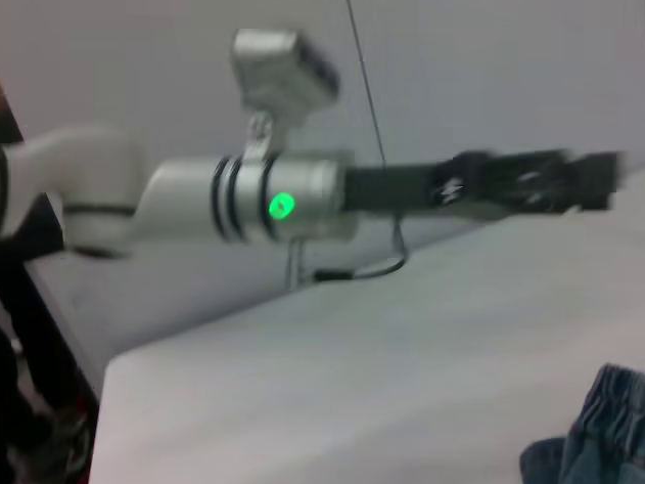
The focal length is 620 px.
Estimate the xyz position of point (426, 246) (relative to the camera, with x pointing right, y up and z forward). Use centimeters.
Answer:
(12.9, -0.5, 76.7)

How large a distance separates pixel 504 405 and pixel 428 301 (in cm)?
18.9

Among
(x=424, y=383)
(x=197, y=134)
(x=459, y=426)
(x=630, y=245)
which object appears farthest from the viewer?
(x=197, y=134)

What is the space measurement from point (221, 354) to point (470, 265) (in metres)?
0.286

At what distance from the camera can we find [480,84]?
775mm

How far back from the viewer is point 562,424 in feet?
1.375

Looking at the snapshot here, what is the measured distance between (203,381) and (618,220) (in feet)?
1.567

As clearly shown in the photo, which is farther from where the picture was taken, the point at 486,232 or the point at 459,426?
the point at 486,232

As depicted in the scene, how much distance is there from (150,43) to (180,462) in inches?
17.35

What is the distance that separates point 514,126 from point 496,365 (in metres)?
0.408

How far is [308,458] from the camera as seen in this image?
45.5 centimetres

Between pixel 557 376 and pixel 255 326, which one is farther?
pixel 255 326

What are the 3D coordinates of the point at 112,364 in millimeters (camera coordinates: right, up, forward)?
(-230, -135, 688)

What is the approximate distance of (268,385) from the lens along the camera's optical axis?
563 millimetres

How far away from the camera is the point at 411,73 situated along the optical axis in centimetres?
75.4

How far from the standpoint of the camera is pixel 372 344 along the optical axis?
1.910 ft

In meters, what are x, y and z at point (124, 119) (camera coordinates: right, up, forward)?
(-0.222, 0.138, 0.702)

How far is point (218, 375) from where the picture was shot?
1.984ft

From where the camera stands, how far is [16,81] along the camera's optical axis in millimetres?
667

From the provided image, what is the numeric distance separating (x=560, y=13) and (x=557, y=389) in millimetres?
510

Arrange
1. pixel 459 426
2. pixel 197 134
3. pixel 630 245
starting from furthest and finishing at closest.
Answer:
1. pixel 197 134
2. pixel 630 245
3. pixel 459 426

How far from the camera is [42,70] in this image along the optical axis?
0.669 m

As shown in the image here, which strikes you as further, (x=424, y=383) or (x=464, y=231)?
(x=464, y=231)
